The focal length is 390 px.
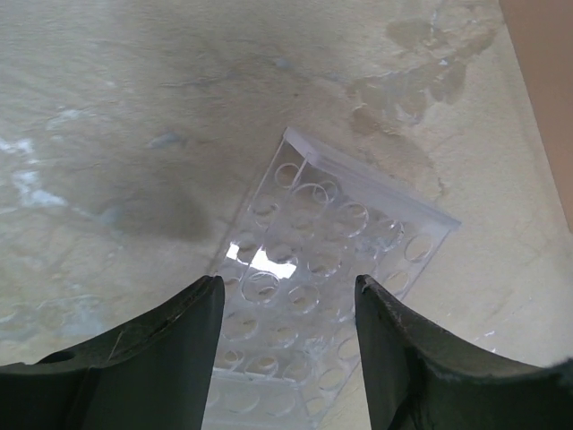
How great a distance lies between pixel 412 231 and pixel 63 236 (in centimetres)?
15.8

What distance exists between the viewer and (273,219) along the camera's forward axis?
17.2cm

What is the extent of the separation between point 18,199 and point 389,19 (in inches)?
6.01

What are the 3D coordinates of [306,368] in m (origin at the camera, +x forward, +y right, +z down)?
(0.219, 0.012, 0.088)

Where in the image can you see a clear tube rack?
[326,233]

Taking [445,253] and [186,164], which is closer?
[186,164]

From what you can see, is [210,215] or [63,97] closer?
[63,97]

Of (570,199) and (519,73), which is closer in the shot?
(519,73)

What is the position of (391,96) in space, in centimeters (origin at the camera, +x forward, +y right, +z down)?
(16.2, 4.5, -5.1)

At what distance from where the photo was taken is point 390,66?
0.156 m

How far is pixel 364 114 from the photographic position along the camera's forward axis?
16.2 cm

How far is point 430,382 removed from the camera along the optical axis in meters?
0.060

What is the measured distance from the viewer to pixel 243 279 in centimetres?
18.1

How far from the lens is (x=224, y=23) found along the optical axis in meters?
0.134

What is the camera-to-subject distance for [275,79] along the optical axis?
0.481ft

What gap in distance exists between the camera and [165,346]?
8.6cm

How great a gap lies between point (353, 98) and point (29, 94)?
0.115 meters
